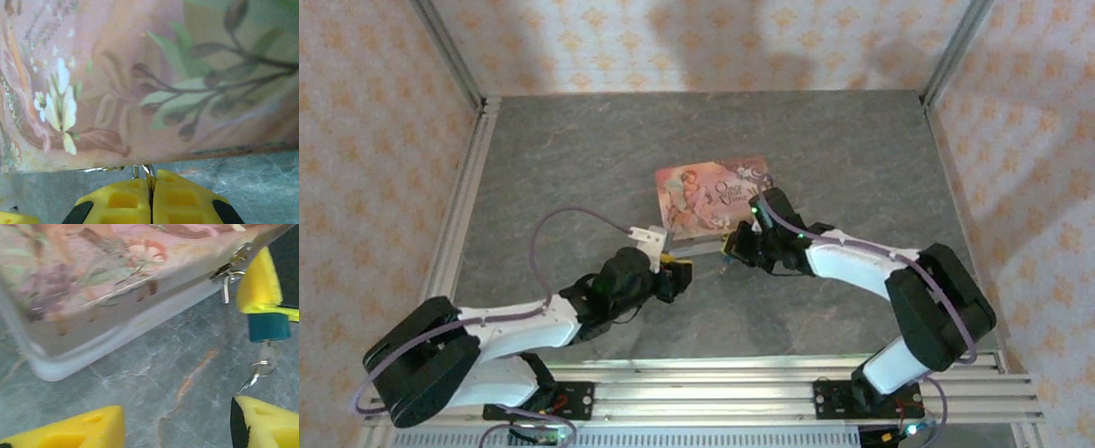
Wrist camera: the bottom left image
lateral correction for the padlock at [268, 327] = right
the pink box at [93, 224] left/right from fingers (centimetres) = left 4
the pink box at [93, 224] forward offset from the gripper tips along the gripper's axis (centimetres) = 6
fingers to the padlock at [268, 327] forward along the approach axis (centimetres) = 7
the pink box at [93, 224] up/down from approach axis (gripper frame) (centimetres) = up 5
